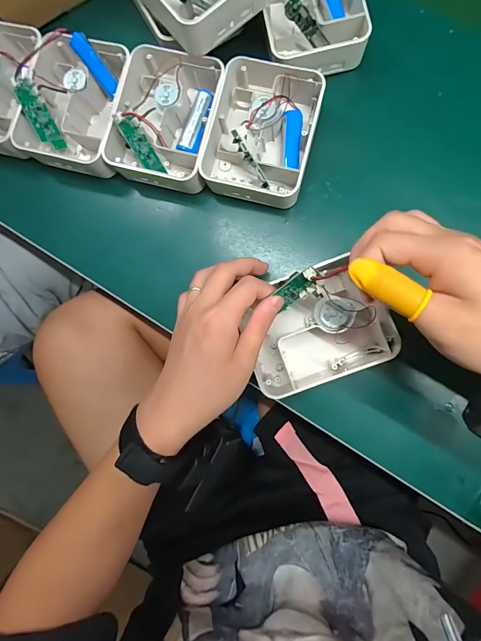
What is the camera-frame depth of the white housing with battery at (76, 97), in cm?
35.5
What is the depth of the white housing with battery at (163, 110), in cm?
34.5
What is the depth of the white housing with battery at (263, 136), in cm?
33.6
